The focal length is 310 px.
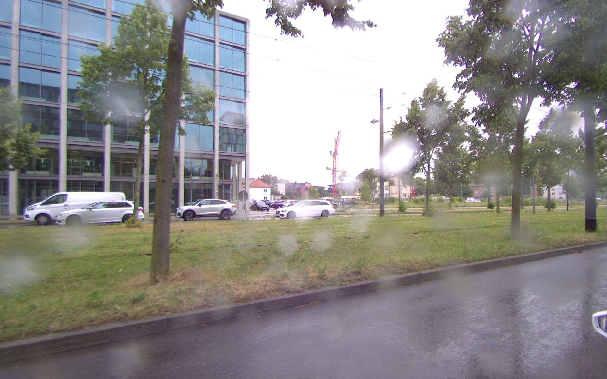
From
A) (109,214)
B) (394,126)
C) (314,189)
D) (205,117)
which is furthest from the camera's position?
(314,189)

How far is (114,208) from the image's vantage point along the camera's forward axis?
1796 centimetres

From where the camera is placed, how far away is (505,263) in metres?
6.86

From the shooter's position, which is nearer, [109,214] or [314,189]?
[109,214]

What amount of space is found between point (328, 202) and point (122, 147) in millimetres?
24504

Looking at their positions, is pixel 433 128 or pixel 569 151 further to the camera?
pixel 569 151

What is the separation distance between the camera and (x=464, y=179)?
44414mm

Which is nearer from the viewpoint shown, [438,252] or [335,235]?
[438,252]

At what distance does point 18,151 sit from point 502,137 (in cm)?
4056

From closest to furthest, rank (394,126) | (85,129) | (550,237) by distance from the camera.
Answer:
(550,237)
(394,126)
(85,129)

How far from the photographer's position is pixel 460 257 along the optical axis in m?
6.37

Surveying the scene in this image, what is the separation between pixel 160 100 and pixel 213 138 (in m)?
36.0

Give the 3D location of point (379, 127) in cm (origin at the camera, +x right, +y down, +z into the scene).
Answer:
(516, -430, 2174)

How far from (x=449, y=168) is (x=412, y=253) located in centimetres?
4447

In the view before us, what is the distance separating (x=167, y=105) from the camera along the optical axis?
185 inches

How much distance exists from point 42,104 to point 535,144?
167ft

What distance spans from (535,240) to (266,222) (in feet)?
35.3

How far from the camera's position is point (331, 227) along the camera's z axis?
1280cm

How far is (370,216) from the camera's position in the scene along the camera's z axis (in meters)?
19.8

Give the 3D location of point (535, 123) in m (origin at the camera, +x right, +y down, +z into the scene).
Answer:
(26.36, -7.47, 35.69)

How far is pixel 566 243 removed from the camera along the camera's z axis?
832 centimetres

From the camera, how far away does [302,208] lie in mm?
23469

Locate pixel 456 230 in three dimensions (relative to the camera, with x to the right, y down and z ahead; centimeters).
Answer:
(584, 145, 1207)
